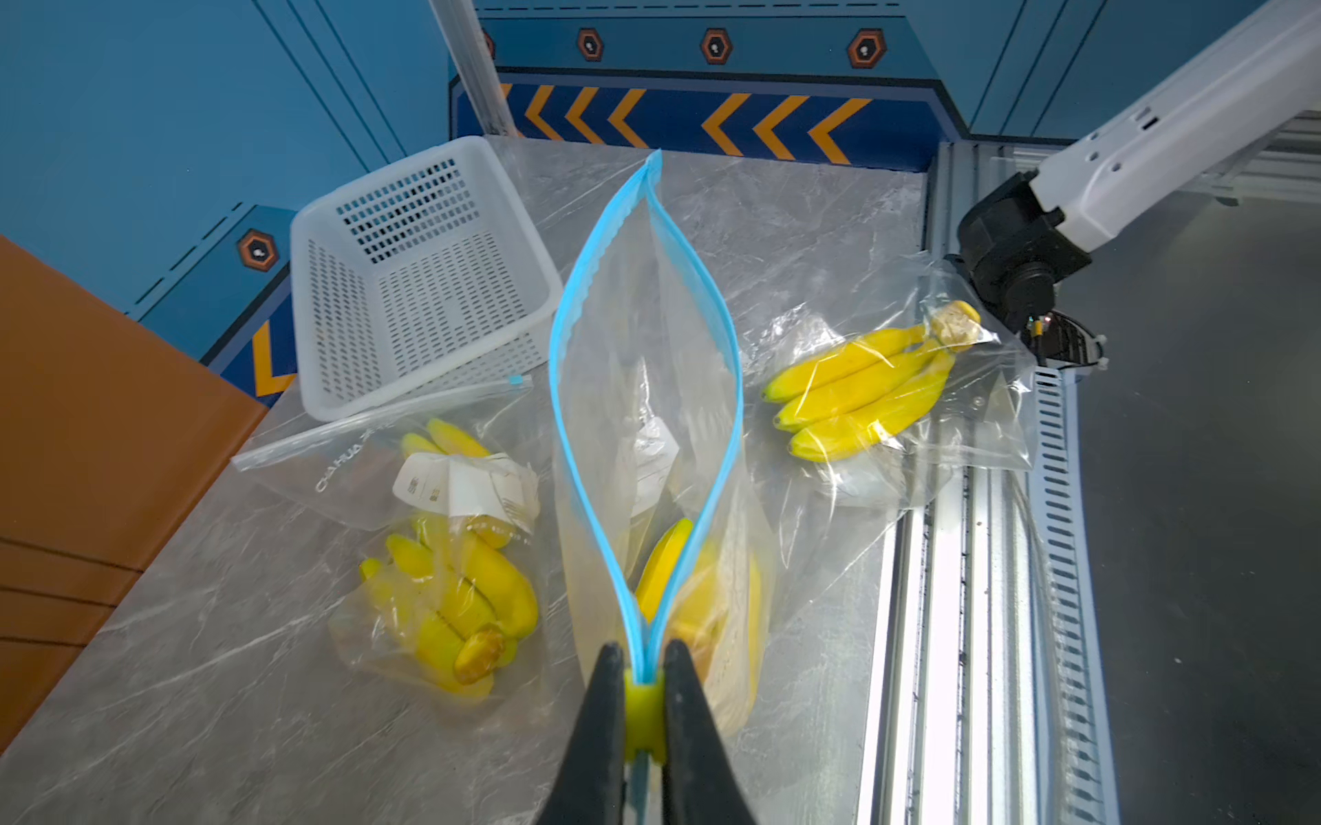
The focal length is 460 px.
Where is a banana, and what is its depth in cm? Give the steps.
Location: (846, 434)
Edge pixels: (802, 458), (948, 375)
Span in the image = √((948 - 802)² + (458 - 375)²) = 168 px
Actual span ≈ 15.5 cm
Distance from the camera = focal length · actual span / span in the image = 460 · 15.5 / 168 = 42.4 cm
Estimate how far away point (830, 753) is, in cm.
33.9
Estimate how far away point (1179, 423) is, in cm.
41.7
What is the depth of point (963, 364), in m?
0.436
